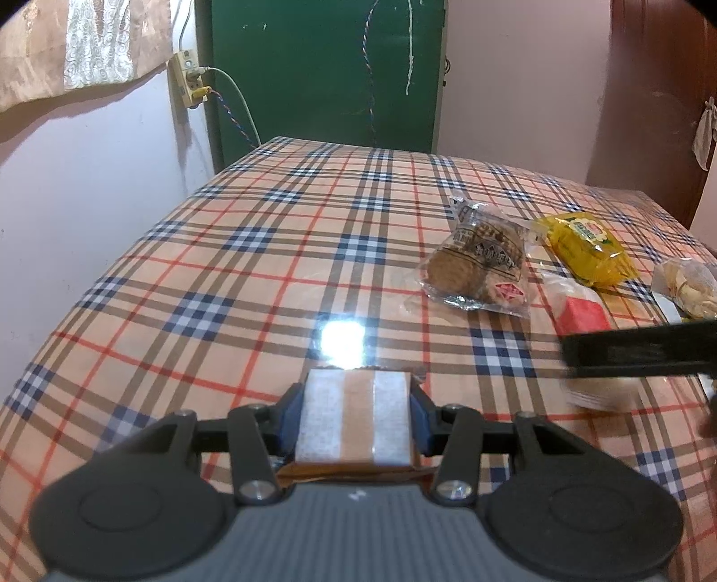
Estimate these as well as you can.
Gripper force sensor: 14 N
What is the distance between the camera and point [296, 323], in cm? 20.3 cm
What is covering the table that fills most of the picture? A plaid tablecloth
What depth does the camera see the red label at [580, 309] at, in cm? 19.2 cm
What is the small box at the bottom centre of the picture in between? The box is between the two fingers of your gripper.
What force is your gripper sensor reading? 14 N
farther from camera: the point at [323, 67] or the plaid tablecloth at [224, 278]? the point at [323, 67]
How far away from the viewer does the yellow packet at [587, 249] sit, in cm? 23.9 cm
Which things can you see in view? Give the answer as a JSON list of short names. ["gripper", "box", "plaid tablecloth", "clear packet with brown contents", "yellow packet", "red and white packet", "power outlet", "wires", "wall"]
